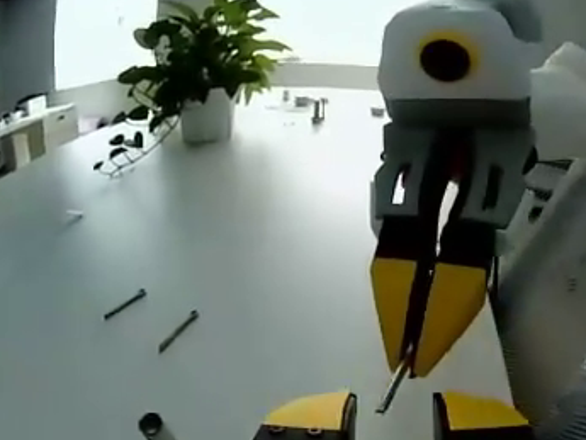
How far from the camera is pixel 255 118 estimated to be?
1098 mm

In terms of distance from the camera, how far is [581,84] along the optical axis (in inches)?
6.81

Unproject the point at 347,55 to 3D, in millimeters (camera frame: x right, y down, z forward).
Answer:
(319, -1129, 2262)

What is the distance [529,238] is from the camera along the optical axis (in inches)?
10.64

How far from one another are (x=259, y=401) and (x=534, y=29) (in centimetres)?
27.3

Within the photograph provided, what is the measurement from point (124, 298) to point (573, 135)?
404mm

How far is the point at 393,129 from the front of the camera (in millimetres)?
186

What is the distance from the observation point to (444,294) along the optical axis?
12.8 centimetres

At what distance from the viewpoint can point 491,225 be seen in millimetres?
134

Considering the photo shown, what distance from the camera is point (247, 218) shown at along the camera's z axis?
46.3cm

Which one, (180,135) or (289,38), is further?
(289,38)

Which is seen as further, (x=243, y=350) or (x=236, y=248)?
(x=236, y=248)

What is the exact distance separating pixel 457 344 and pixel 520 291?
83mm

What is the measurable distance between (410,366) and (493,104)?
0.124 meters

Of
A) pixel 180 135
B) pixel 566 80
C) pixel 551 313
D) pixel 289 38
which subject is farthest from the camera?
pixel 289 38

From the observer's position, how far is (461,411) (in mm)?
85

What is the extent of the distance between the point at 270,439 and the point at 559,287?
10.60 inches

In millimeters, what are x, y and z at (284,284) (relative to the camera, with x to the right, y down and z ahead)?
(-9, 60, 334)

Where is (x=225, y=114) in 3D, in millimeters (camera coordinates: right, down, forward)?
(-166, -240, 803)

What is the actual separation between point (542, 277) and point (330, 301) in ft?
0.617

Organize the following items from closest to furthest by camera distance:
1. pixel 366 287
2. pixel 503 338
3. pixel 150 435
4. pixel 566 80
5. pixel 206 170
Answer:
1. pixel 150 435
2. pixel 566 80
3. pixel 503 338
4. pixel 366 287
5. pixel 206 170

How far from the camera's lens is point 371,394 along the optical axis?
214mm

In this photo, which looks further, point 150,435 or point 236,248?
point 236,248
